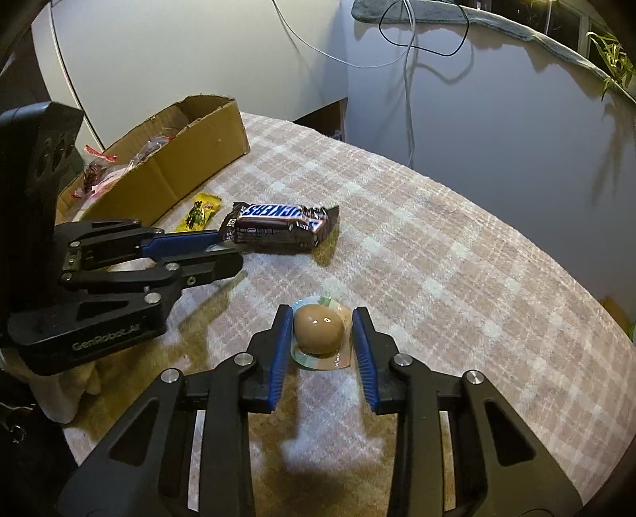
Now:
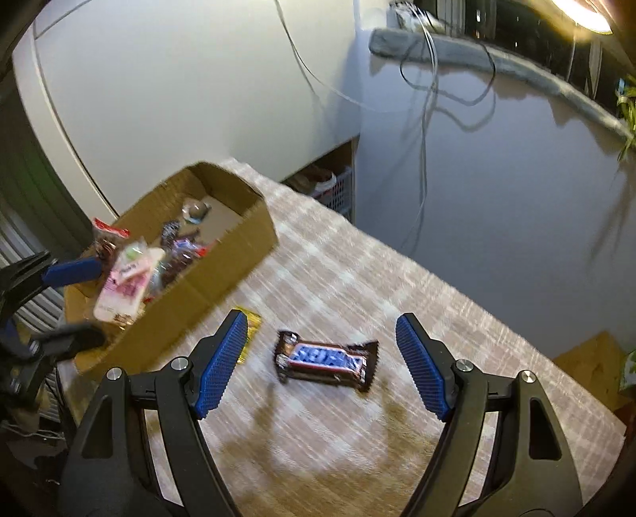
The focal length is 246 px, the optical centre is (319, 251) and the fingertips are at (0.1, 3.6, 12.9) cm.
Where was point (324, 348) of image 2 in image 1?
[279, 205]
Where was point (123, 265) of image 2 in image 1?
[104, 179]
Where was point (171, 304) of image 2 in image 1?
[139, 188]
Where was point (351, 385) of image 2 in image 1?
[307, 250]
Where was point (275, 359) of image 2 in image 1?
[226, 228]
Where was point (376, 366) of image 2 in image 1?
[336, 235]
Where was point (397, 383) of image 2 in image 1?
[363, 255]
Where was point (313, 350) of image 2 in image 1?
[267, 206]
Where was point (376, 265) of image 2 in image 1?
[341, 156]
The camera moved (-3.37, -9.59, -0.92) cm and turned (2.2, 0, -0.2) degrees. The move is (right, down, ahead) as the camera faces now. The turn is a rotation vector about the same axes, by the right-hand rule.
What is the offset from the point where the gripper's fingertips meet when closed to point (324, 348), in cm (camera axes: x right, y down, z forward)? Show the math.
Same point in image 1: (279, 205)
Lens distortion: small
Corrected for the turn = (279, 205) rotated by (-2.2, 0, 0.2) degrees = (279, 215)
Disparity in y = 215 − 348 = -133 px
Pixels from centre = 215 − 251 = -36 px
Depth = (focal length × move down − pixels from centre × move ahead) / disparity = (246 × (-9.59) − (-36) × (-0.92)) / (-133) = (-2359.14 − 33.12) / (-133) = -2392.26 / (-133) = 18.0 cm
Right of the camera ≈ 0.4 cm
Down from the camera ≈ 7.5 cm
Offset = (right, down, depth) − fingertips = (0.4, 7.5, 18.0) − (0.1, 3.6, 12.9) = (0.3, 3.9, 5.1) cm
Between the fingers? no
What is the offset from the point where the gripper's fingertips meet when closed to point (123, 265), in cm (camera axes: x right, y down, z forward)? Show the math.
Same point in image 1: (104, 179)
Lens distortion: too large to triangulate
Estimated depth ≈ 21.6 cm
Right of the camera ≈ -22.6 cm
Down from the camera ≈ 1.6 cm
Offset = (right, down, depth) − fingertips = (-22.6, 1.6, 21.6) − (0.1, 3.6, 12.9) = (-22.7, -2.0, 8.7) cm
Between the fingers? no
